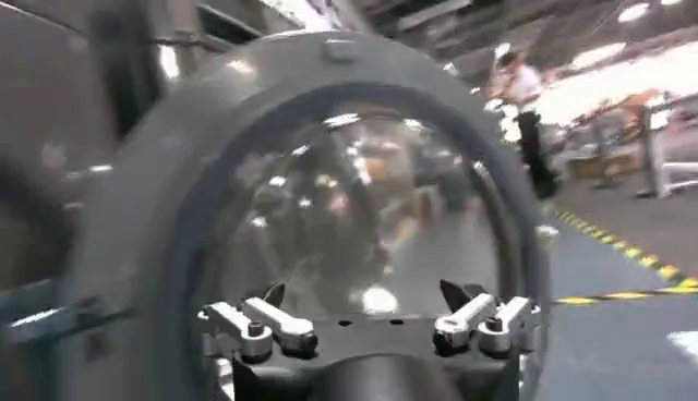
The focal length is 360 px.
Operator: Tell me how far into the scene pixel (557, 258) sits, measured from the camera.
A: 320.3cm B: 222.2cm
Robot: B
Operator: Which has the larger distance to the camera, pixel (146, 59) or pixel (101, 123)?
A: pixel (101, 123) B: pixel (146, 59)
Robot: B
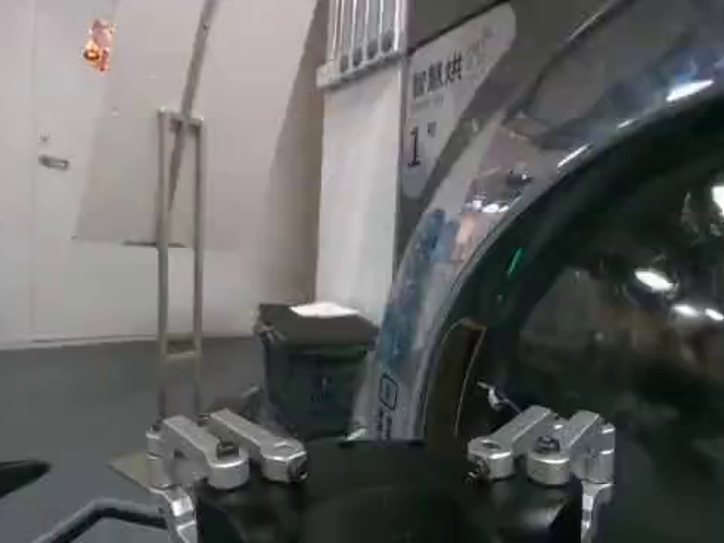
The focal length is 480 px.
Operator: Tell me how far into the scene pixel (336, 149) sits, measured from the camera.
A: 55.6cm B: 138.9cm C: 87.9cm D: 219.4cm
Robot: D
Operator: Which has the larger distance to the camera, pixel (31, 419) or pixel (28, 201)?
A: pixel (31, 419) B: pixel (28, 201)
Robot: B
